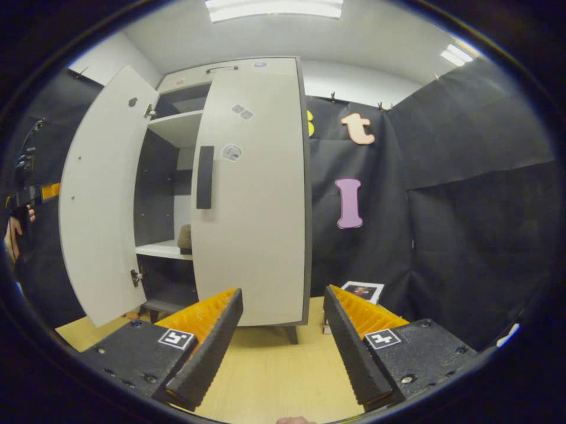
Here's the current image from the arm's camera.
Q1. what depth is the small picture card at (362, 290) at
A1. 25.2 inches

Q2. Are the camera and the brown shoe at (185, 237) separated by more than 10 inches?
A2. yes

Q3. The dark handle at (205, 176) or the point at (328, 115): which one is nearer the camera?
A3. the dark handle at (205, 176)

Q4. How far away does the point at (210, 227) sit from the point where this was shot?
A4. 15.9 inches

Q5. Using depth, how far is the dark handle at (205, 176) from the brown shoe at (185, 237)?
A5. 6.8 inches

